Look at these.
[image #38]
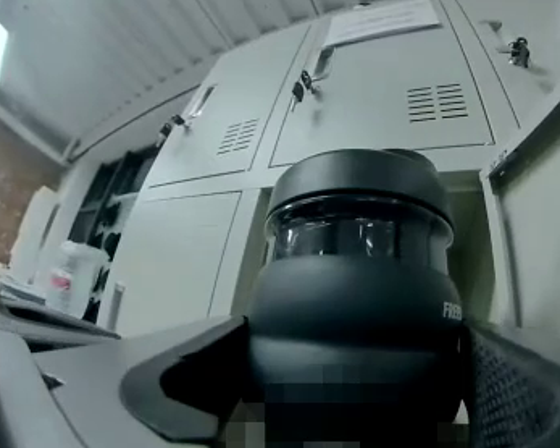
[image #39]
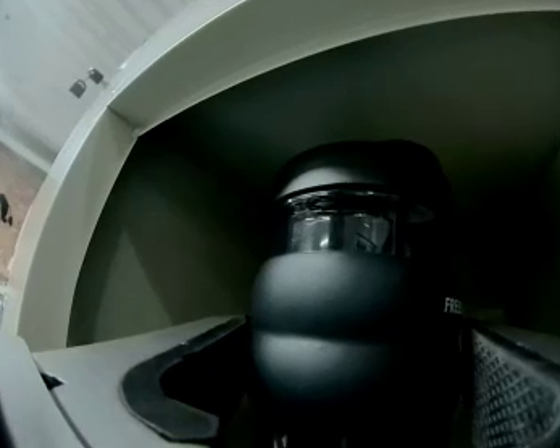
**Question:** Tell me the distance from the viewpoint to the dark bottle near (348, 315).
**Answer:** 8.4 cm

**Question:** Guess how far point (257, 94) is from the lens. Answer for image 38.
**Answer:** 41.8 cm

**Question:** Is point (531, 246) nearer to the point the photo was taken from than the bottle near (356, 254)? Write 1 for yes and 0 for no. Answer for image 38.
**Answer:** 0

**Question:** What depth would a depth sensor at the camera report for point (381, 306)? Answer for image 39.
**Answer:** 8.2 cm

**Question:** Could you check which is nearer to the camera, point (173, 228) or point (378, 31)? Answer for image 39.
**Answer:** Point (378, 31)

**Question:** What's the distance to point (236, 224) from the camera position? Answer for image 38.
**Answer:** 30.1 cm

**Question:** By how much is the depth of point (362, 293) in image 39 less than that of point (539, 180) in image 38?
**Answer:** 2.2 cm

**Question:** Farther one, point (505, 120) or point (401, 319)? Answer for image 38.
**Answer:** Point (505, 120)

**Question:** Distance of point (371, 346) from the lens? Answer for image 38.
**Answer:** 7.3 cm

